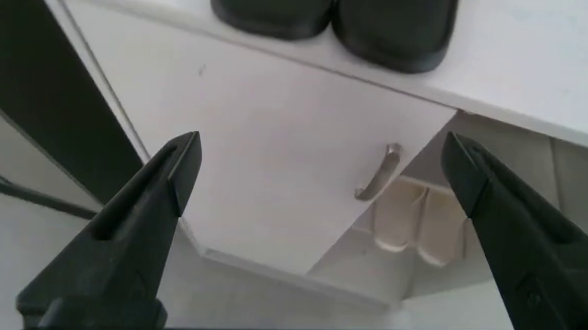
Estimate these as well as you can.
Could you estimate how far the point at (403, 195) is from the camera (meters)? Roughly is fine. About 0.66 meters from the camera.
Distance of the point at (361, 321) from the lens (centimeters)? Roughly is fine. Approximately 91 centimeters.
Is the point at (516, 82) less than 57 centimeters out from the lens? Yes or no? yes
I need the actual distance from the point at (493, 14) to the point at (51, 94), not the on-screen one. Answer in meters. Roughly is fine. ~0.62 meters
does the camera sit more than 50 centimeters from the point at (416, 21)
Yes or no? no
